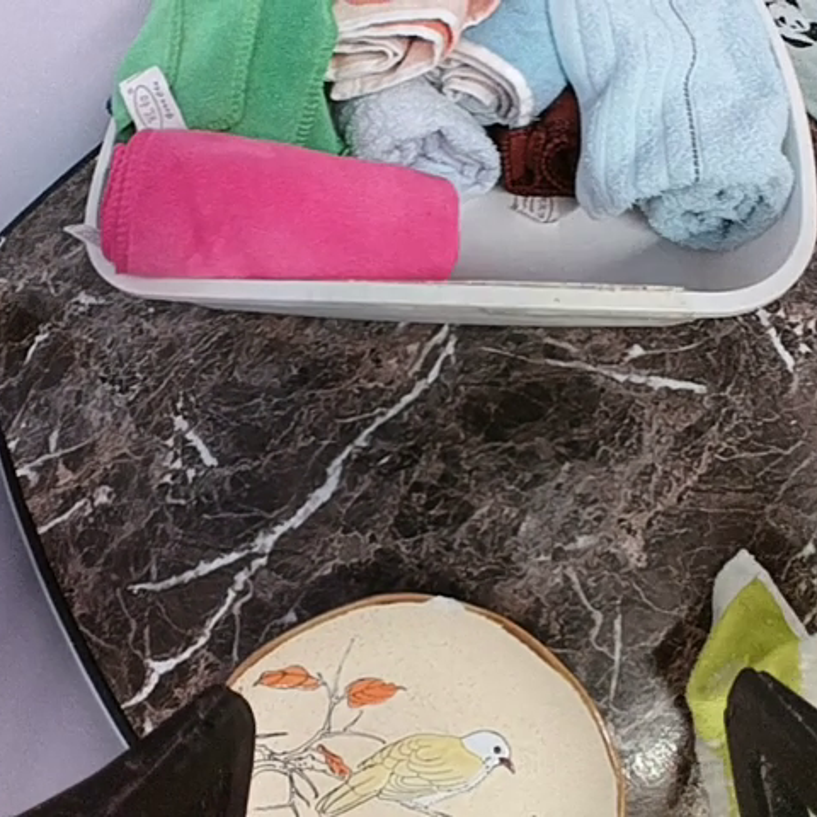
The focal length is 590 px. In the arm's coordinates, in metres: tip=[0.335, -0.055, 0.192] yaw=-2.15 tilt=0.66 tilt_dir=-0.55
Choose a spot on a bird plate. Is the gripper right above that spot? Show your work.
Bird plate: pixel (399, 705)
Spot straight below the gripper: (497, 621)
Error right in the picture ≈ -0.048 m
Error up in the picture ≈ -0.044 m
Picture right, in the arm's axes = (cos(yaw), sin(yaw)) = (cos(-2.15), sin(-2.15)) = (-0.547, -0.837)
Picture up, in the arm's axes = (-sin(yaw), cos(yaw)) = (0.837, -0.547)
Move = error right × picture right + error up × picture up = -0.048 × (-0.547, -0.837) + (-0.044) × (0.837, -0.547) = (-0.011, 0.064) m
New position = tip + move = (0.335, -0.055) + (-0.011, 0.064) = (0.324, 0.009) m
Distance to move = √((-0.011)² + 0.064²) = 0.065 m
Lined up (within 0.02 m)? 0.065 ≥ 0.02, so no
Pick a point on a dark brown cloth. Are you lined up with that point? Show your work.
Dark brown cloth: pixel (538, 154)
Spot straight below the gripper: (497, 621)
Error right in the picture ≈ 0.024 m
Error up in the picture ≈ 0.214 m
Picture right, in the arm's axes = (cos(yaw), sin(yaw)) = (cos(-2.15), sin(-2.15)) = (-0.547, -0.837)
Picture up, in the arm's axes = (-sin(yaw), cos(yaw)) = (0.837, -0.547)
Move = error right × picture right + error up × picture up = 0.024 × (-0.547, -0.837) + 0.214 × (0.837, -0.547) = (0.166, -0.137) m
New position = tip + move = (0.335, -0.055) + (0.166, -0.137) = (0.501, -0.192) m
Distance to move = √(0.166² + (-0.137)²) = 0.215 m
Lined up (within 0.02 m)? 0.215 ≥ 0.02, so no
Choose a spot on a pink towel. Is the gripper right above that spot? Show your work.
Pink towel: pixel (198, 205)
Spot straight below the gripper: (497, 621)
Error right in the picture ≈ -0.112 m
Error up in the picture ≈ 0.157 m
Picture right, in the arm's axes = (cos(yaw), sin(yaw)) = (cos(-2.15), sin(-2.15)) = (-0.547, -0.837)
Picture up, in the arm's axes = (-sin(yaw), cos(yaw)) = (0.837, -0.547)
Move = error right × picture right + error up × picture up = -0.112 × (-0.547, -0.837) + 0.157 × (0.837, -0.547) = (0.193, 0.008) m
New position = tip + move = (0.335, -0.055) + (0.193, 0.008) = (0.528, -0.047) m
Distance to move = √(0.193² + 0.008²) = 0.193 m
Lined up (within 0.02 m)? 0.193 ≥ 0.02, so no
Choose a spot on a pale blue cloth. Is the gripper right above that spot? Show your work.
Pale blue cloth: pixel (674, 80)
Spot straight below the gripper: (497, 621)
Error right in the picture ≈ 0.089 m
Error up in the picture ≈ 0.236 m
Picture right, in the arm's axes = (cos(yaw), sin(yaw)) = (cos(-2.15), sin(-2.15)) = (-0.547, -0.837)
Picture up, in the arm's axes = (-sin(yaw), cos(yaw)) = (0.837, -0.547)
Move = error right × picture right + error up × picture up = 0.089 × (-0.547, -0.837) + 0.236 × (0.837, -0.547) = (0.149, -0.204) m
New position = tip + move = (0.335, -0.055) + (0.149, -0.204) = (0.484, -0.259) m
Distance to move = √(0.149² + (-0.204)²) = 0.253 m
Lined up (within 0.02 m)? 0.253 ≥ 0.02, so no
